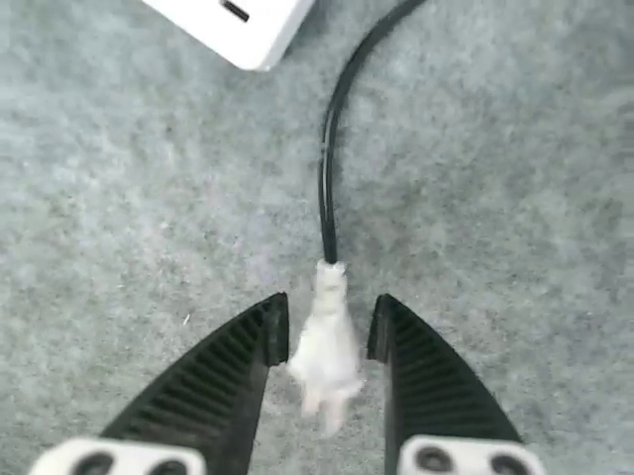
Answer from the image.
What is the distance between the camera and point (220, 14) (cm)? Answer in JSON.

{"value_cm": 9.0}

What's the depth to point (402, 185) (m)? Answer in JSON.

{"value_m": 0.128}

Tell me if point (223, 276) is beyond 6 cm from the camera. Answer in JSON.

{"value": true}

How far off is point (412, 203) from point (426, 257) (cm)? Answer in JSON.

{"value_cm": 1.8}

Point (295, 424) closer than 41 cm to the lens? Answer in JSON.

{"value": true}

